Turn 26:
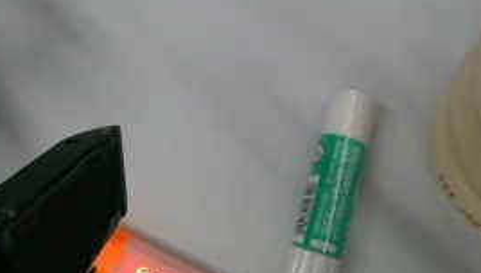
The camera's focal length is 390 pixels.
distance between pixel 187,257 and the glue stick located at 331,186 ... 8.7 centimeters.
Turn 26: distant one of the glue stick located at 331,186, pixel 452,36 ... Pixel 452,36.
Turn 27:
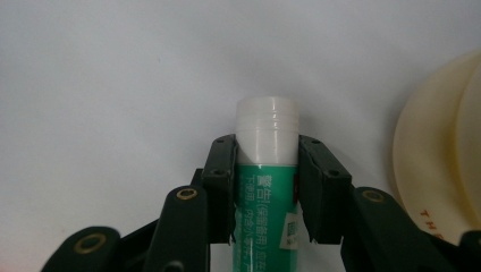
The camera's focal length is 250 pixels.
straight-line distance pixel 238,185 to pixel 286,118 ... 2.8 centimeters.
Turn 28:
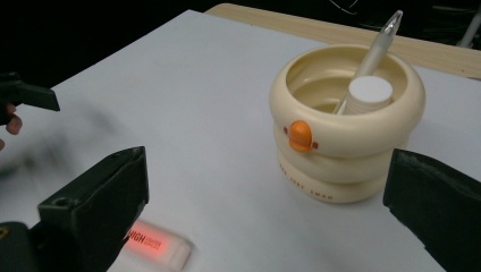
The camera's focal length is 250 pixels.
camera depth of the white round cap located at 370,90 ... 15.7 centimeters.
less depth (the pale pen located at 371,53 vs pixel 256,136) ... The pale pen located at 371,53.
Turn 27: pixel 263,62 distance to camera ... 12.7 centimeters.
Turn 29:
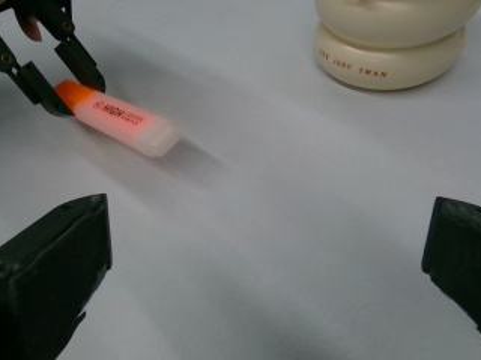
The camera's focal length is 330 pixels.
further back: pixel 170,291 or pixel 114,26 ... Pixel 114,26.
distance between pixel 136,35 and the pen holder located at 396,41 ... 26.4 centimeters.
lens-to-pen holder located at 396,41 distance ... 19.8 centimeters.
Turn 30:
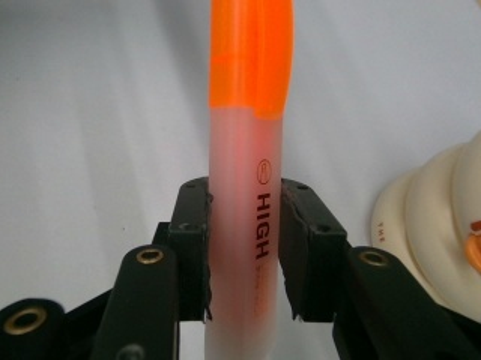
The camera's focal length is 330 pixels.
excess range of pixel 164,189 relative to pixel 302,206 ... 12.5 centimeters.
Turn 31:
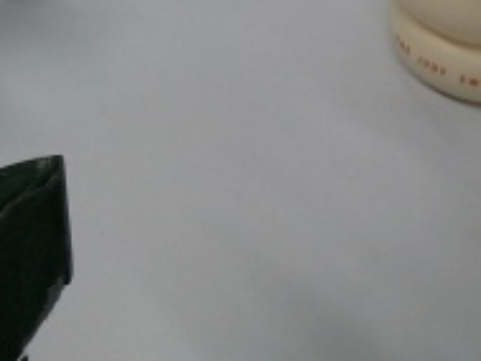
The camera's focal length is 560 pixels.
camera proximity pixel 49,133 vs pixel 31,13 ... Pixel 49,133.
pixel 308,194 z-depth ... 22.7 centimeters.
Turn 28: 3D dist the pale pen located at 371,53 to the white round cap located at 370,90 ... 3.6 centimeters.
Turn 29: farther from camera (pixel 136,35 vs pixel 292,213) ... Pixel 136,35.
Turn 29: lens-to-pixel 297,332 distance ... 14.5 centimeters.
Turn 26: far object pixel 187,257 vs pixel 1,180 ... Pixel 1,180.
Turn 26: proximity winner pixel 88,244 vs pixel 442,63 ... Pixel 88,244.
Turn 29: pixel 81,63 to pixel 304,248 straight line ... 18.9 centimeters.
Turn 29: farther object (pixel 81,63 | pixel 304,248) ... Pixel 81,63.
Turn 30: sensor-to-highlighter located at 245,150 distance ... 7.9 centimeters.
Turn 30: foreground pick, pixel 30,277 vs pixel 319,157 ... Pixel 30,277.
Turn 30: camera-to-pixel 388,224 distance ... 19.6 centimeters.
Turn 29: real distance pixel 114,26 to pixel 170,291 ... 32.8 centimeters.
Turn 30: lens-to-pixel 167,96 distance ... 23.3 centimeters.
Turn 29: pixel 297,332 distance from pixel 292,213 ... 6.2 centimeters.
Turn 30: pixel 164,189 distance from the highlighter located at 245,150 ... 13.7 centimeters.
